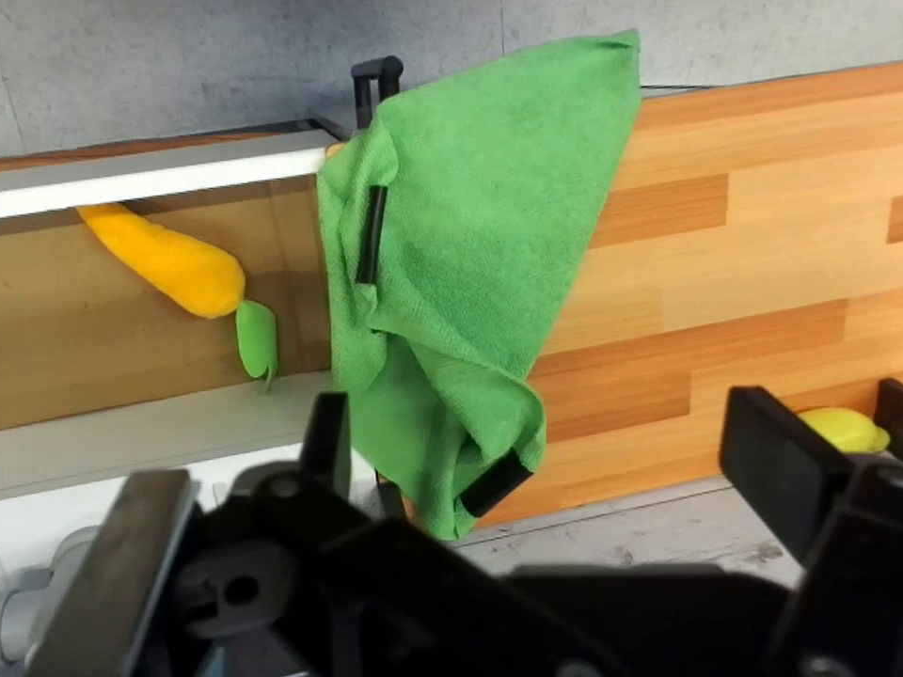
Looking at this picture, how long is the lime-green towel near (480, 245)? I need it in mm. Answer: Roughly 242 mm.
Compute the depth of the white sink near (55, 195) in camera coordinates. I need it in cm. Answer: Roughly 34.9 cm.
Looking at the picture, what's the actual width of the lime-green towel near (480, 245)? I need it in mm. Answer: Roughly 136 mm.
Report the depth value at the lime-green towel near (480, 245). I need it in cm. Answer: Roughly 35.8 cm.
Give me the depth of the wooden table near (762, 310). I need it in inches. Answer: Roughly 16.6 in.
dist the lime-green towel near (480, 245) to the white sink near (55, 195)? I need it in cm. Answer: Roughly 21.7 cm.
